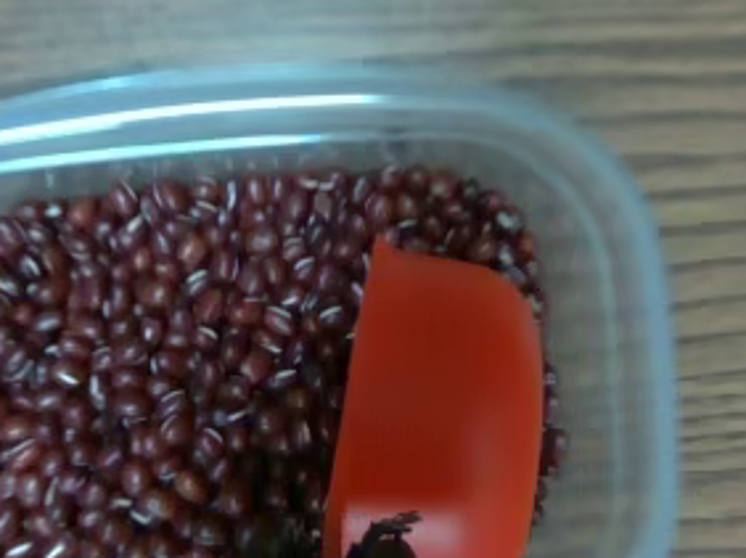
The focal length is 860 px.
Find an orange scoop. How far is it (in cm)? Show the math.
Position in the image: (435, 458)
Endpoints: (341, 420), (537, 452)
Size in the image = sqrt((537 - 341)^2 + (452 - 420)^2) = 199 px
Real size ≈ 2.9 cm
Depth = focal length * real size / size in the image = 860 * 2.9 / 199 = 12.5 cm
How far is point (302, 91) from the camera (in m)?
0.223
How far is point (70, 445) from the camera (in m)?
0.177
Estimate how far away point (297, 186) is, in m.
0.188
